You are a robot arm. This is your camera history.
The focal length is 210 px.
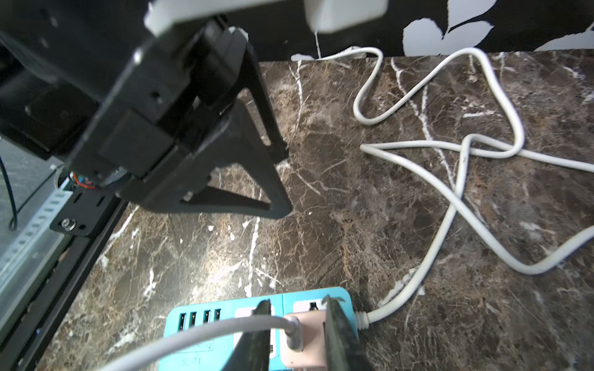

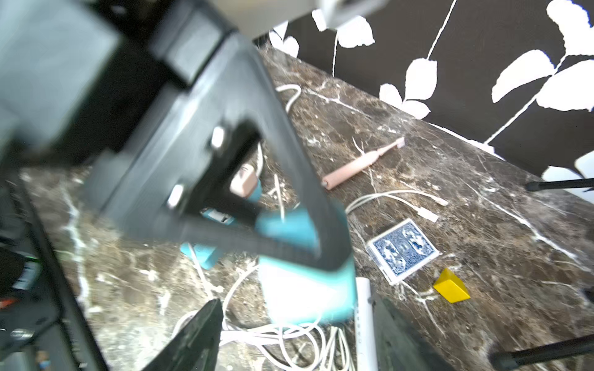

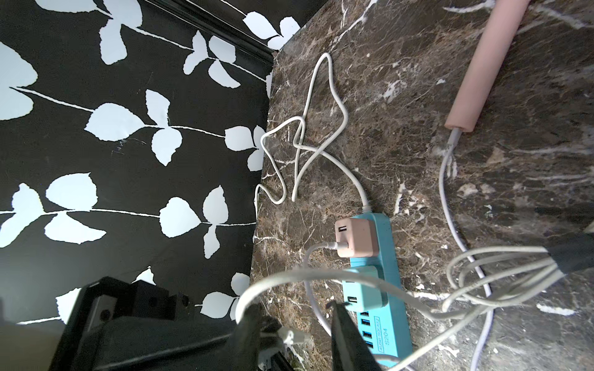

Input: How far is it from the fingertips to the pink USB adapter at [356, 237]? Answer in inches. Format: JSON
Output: {"answer_in": 5.9}
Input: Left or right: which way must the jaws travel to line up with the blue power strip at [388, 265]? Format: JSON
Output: {"answer": "right"}
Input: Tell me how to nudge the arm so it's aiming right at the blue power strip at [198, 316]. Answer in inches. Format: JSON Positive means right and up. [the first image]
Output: {"right_in": -3.2, "up_in": -3.2}
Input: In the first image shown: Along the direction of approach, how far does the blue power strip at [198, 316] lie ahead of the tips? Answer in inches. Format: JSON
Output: {"answer_in": 2.0}
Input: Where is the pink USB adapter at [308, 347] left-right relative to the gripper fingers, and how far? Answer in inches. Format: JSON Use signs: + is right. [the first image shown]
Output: {"right_in": 0.3}
